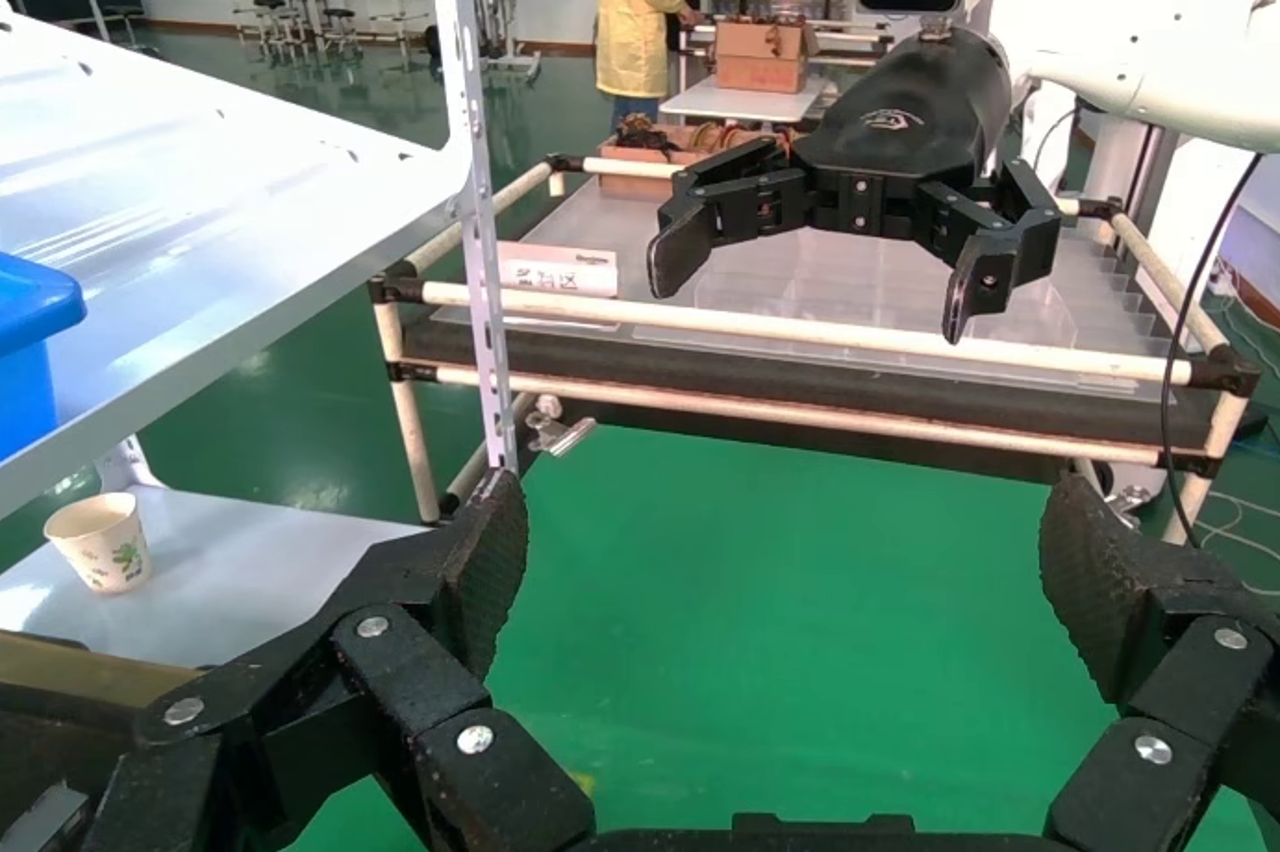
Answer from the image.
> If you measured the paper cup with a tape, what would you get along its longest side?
98 mm
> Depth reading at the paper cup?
764 mm
